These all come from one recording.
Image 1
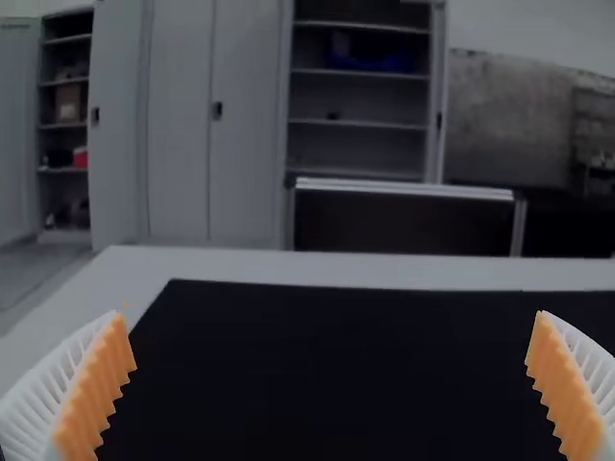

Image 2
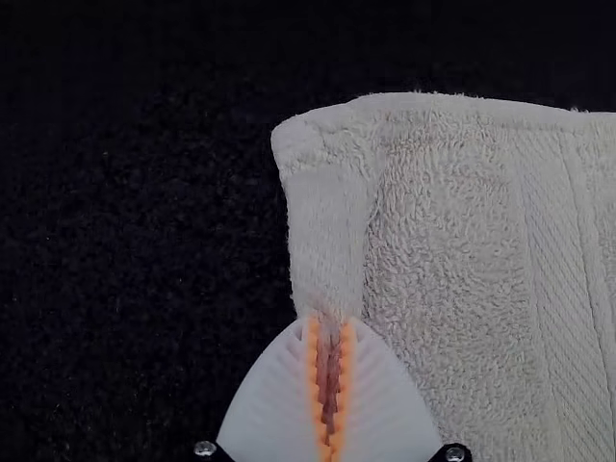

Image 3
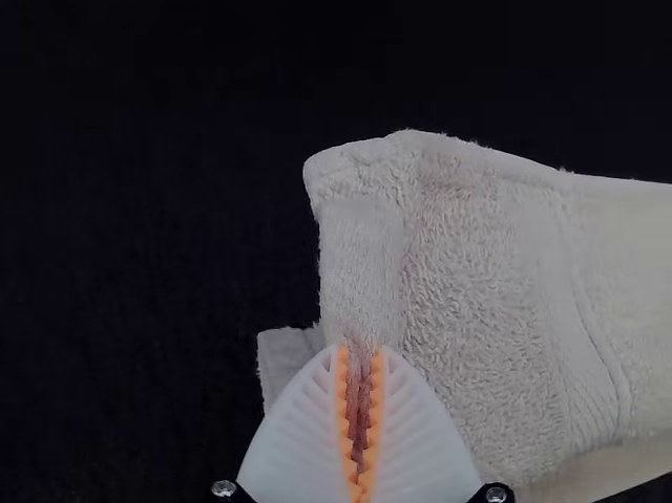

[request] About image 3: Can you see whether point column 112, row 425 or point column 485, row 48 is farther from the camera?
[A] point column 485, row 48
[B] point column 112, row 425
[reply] [A] point column 485, row 48
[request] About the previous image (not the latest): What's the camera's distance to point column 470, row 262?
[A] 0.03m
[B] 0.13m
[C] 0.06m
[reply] [B] 0.13m
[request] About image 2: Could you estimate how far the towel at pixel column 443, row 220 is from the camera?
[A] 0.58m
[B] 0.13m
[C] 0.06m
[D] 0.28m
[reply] [B] 0.13m
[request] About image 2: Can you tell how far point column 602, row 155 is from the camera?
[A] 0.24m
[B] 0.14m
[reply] [B] 0.14m
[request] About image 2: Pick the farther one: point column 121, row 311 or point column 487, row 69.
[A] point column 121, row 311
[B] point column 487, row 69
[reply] [B] point column 487, row 69
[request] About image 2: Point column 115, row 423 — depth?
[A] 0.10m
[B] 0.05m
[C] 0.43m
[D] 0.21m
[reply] [A] 0.10m
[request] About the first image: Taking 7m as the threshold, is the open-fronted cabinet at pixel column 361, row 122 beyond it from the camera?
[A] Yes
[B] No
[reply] [B] No
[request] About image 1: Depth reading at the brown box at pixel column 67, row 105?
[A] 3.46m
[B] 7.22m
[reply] [A] 3.46m
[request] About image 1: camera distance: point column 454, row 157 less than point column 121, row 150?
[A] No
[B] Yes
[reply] [A] No
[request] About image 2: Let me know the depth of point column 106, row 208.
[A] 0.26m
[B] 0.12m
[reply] [B] 0.12m
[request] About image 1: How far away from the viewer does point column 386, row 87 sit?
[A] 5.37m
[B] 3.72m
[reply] [B] 3.72m
